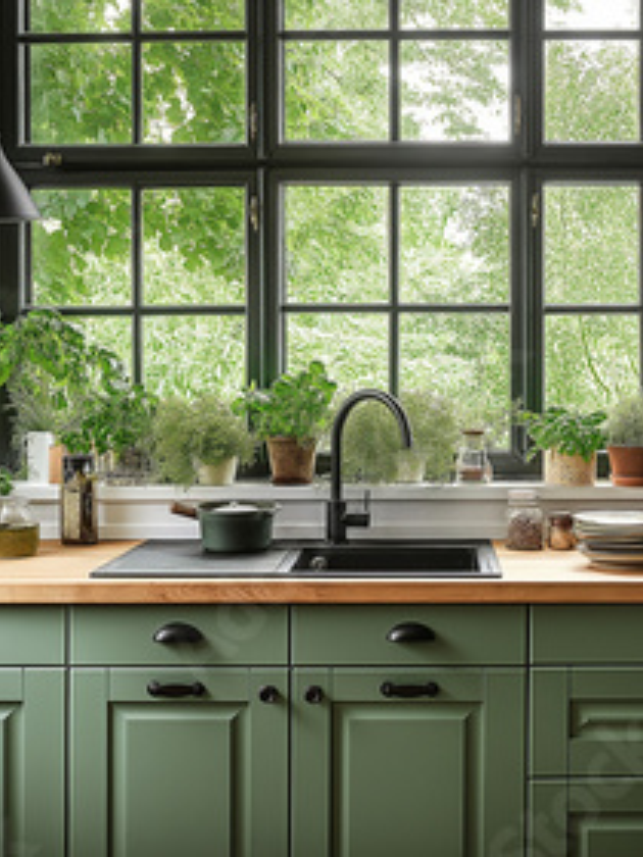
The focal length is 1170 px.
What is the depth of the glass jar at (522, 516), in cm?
343.4
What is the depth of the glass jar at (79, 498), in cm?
351.8
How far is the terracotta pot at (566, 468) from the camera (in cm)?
364.8
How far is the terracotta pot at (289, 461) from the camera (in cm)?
366.4
